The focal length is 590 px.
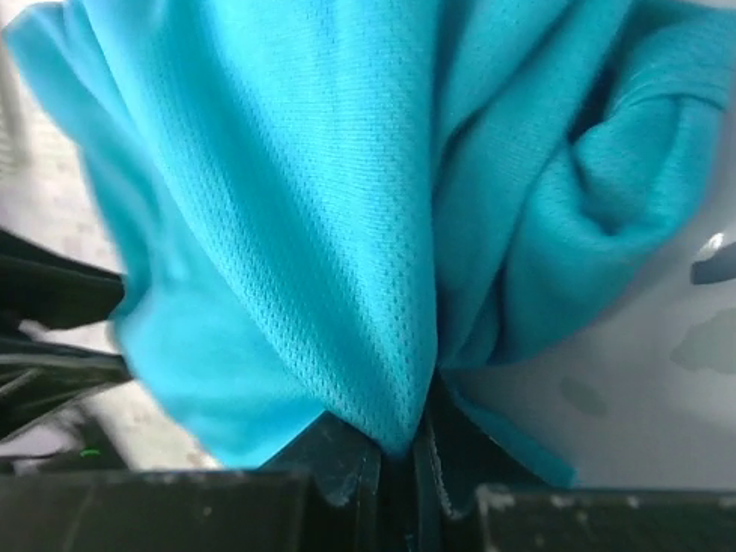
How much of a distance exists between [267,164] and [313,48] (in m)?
0.02

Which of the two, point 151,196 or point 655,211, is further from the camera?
point 151,196

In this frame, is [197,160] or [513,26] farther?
[197,160]

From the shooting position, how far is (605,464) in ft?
0.40

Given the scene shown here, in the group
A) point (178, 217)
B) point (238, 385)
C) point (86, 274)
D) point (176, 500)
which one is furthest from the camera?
point (86, 274)

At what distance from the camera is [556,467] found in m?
0.13

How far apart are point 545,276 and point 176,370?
0.468 feet

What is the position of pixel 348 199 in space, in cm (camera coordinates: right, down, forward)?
(-0.3, -1.3, 9.9)

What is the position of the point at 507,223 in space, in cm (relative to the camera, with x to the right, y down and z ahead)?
(2.4, -0.9, 10.2)

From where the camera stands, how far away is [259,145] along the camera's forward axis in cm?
11.4

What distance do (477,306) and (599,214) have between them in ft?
0.09

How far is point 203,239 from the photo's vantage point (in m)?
0.11

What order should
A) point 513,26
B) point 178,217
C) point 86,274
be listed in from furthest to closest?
point 86,274, point 178,217, point 513,26

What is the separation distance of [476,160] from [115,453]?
59.6 centimetres

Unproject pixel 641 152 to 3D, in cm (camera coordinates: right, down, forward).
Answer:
(4.2, -1.9, 8.9)

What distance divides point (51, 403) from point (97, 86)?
147mm

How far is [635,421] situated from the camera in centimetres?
11.2

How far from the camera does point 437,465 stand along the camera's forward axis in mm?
79

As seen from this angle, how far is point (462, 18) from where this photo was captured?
0.09m

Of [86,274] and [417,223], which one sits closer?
[417,223]

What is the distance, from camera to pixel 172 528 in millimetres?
32

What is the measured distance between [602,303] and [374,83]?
0.180ft

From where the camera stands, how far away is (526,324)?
4.47 inches
